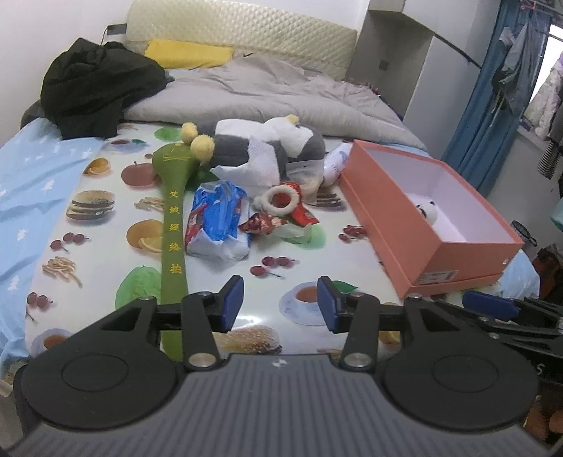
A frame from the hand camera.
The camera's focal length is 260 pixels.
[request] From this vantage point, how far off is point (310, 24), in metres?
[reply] 1.620 metres
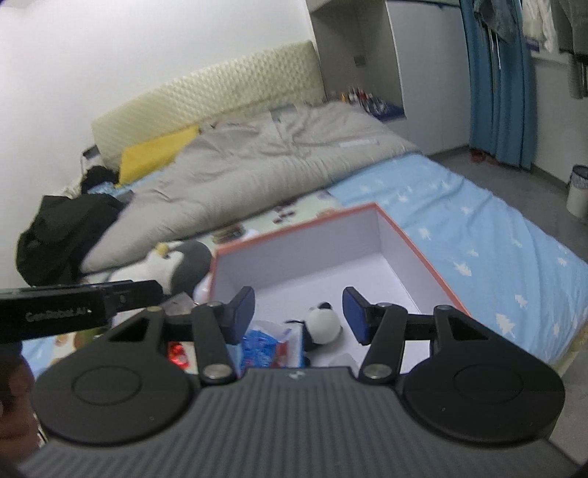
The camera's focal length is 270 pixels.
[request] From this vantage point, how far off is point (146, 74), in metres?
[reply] 1.565 metres
